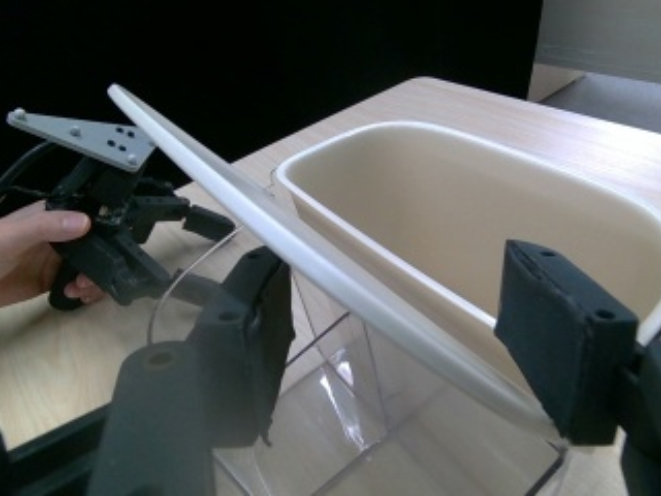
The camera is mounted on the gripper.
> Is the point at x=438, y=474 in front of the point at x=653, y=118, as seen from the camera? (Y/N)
Y.
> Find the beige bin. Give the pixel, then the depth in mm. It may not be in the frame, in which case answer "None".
x=459, y=207, 215 millimetres
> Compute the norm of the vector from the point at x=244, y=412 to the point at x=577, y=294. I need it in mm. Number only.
62
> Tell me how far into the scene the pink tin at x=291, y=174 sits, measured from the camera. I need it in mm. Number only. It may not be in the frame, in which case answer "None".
None
